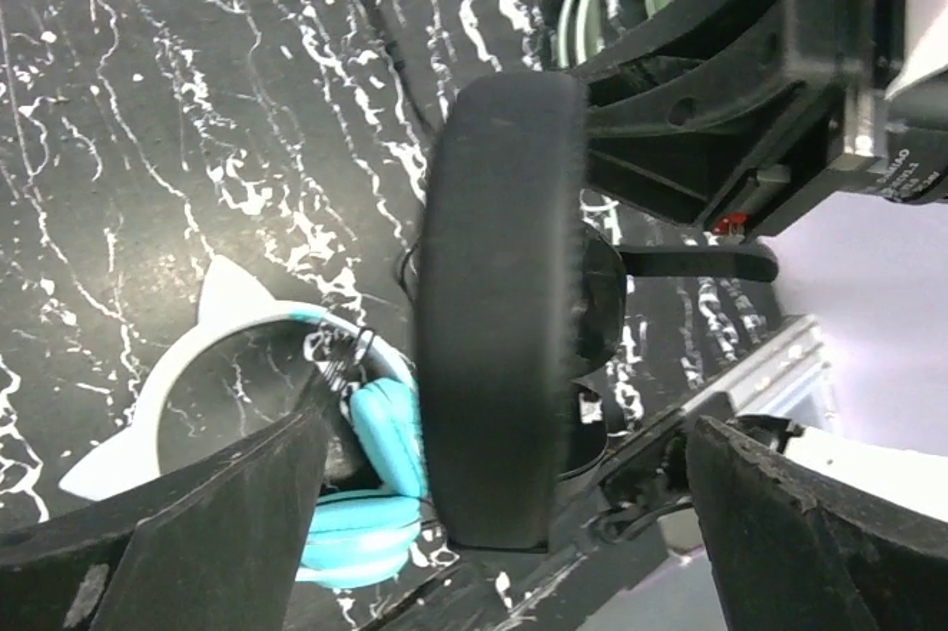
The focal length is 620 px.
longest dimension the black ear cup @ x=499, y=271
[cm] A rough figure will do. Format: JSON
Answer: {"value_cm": 13}
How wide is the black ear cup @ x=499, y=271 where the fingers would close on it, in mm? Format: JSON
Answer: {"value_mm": 37}
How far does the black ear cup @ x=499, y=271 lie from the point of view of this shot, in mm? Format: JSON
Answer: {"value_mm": 142}
